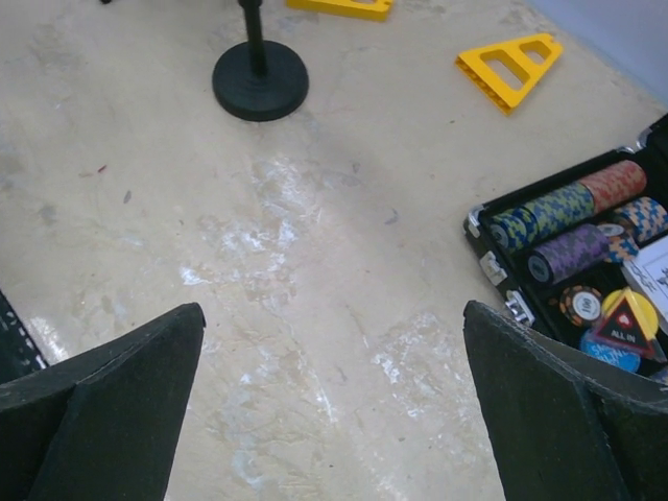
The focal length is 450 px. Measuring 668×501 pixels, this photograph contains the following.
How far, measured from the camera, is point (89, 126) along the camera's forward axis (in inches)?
19.32

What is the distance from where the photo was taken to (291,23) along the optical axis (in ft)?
1.86

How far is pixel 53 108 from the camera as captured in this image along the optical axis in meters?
0.50

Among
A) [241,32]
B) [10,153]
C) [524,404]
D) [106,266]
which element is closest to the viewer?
[524,404]

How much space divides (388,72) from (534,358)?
0.51 meters

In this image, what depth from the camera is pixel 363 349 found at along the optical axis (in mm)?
413

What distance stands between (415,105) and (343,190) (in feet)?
0.47

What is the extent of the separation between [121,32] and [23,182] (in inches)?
8.63

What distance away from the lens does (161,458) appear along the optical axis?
113 mm

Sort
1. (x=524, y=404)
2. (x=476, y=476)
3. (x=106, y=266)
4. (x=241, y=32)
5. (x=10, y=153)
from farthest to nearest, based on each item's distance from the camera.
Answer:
(x=241, y=32) > (x=10, y=153) > (x=106, y=266) > (x=476, y=476) > (x=524, y=404)

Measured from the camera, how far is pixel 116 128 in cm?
49.2

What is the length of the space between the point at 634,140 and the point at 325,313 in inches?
16.48

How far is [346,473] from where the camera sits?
0.37m

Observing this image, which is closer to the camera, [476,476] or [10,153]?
[476,476]

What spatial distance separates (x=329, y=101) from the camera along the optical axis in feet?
1.71

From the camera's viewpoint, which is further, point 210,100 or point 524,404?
point 210,100

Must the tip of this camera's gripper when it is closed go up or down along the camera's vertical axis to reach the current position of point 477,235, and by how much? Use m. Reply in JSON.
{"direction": "up", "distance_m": 0.042}

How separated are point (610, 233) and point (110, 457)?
18.34 inches

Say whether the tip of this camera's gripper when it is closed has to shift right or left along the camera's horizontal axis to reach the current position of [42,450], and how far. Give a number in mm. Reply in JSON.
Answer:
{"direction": "left", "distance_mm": 43}

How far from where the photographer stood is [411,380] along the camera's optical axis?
40.4 centimetres

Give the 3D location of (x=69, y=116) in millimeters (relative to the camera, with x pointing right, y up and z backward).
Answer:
(-290, 147, -495)

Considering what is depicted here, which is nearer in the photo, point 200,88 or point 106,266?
point 106,266

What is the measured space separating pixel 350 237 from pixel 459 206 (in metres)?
0.12

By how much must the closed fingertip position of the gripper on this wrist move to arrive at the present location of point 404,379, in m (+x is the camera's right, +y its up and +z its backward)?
(0.065, -0.087, -0.256)

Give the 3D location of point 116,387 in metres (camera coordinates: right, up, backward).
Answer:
(-0.044, -0.028, -0.090)

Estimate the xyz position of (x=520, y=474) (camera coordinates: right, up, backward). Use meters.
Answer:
(0.043, -0.052, -0.103)

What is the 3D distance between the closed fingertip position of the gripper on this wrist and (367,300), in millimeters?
286
